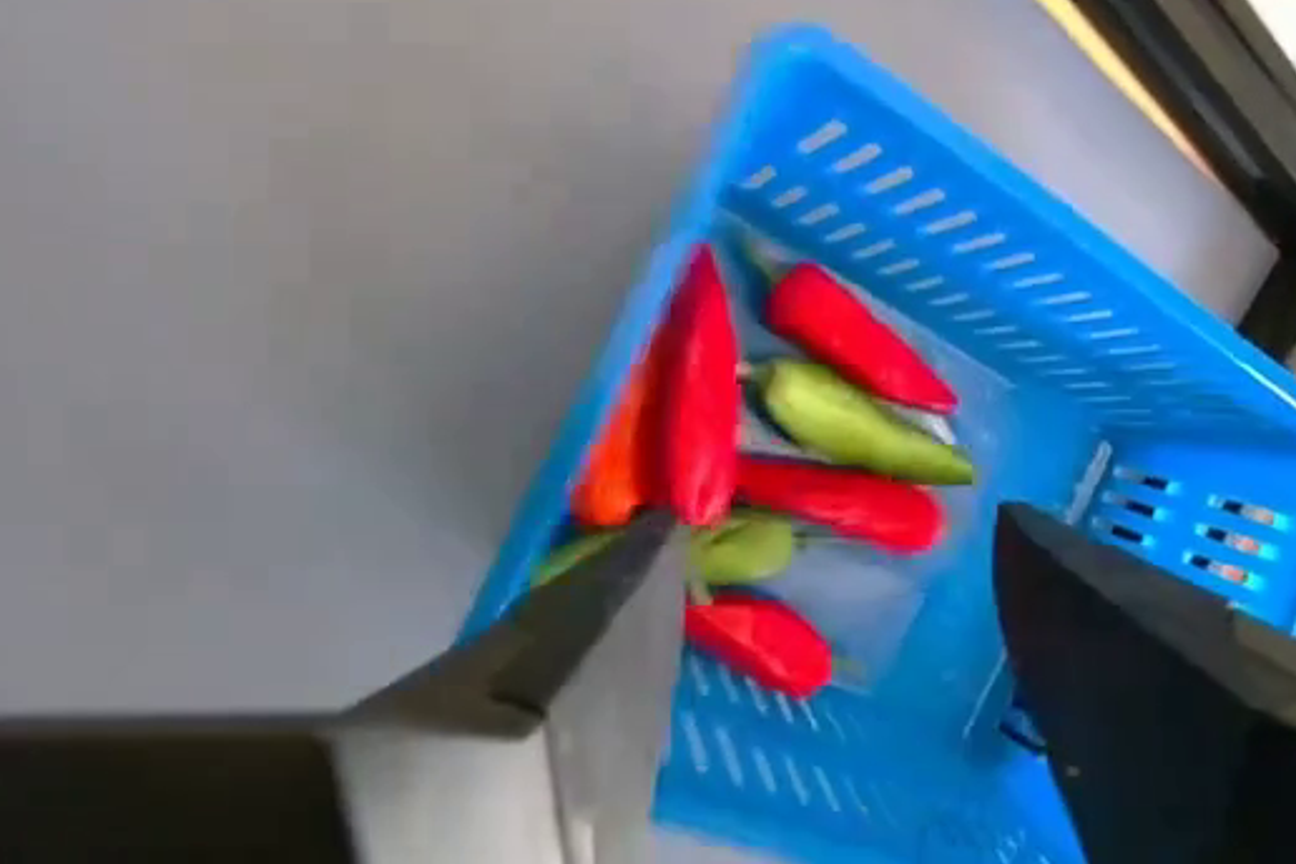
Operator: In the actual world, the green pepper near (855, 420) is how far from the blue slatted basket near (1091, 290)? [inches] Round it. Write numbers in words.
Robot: two inches
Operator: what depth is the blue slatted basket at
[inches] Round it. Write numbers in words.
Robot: six inches
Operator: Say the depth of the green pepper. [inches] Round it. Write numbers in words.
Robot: seven inches
